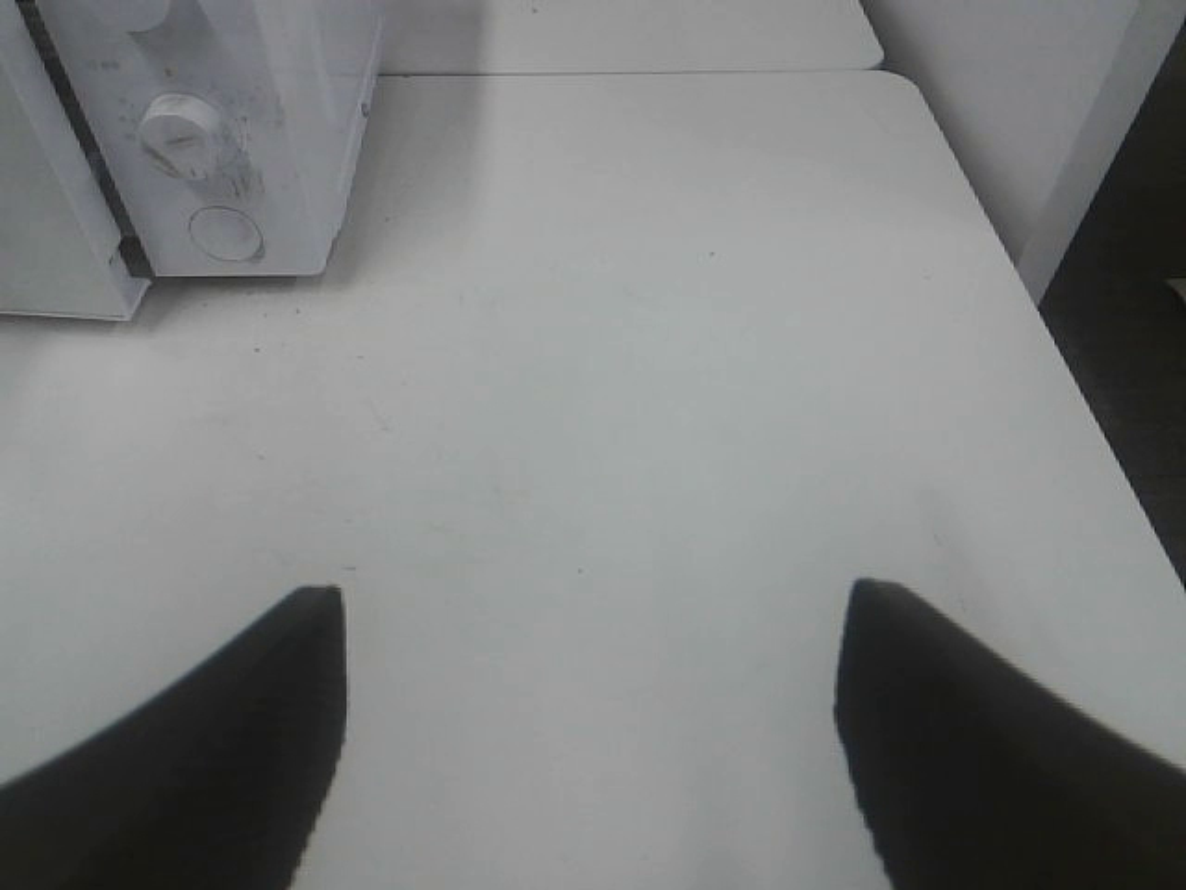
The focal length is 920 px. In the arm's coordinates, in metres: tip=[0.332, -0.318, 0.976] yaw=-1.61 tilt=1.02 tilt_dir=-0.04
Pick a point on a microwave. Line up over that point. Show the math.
Microwave: pixel (223, 167)
Spot straight below the gripper: below the image
Gap right in the image: about -0.176 m
Gap up in the image: about 0.328 m
Image right, in the arm's axes = (cos(yaw), sin(yaw)) = (cos(-1.61), sin(-1.61)) = (-0.039, -0.999)
Image up, in the arm's axes = (-sin(yaw), cos(yaw)) = (0.999, -0.039)
Move = gap right * image right + gap up * image up = -0.176 * (-0.039, -0.999) + 0.328 * (0.999, -0.039) = (0.335, 0.163) m
Goal = tip + move = (0.332, -0.318) + (0.335, 0.163) = (0.667, -0.155) m
Length of the move = sqrt(0.335^2 + 0.163^2) = 0.373 m
Lined up to begin with (within 0.02 m)? 0.373 >= 0.02, so no
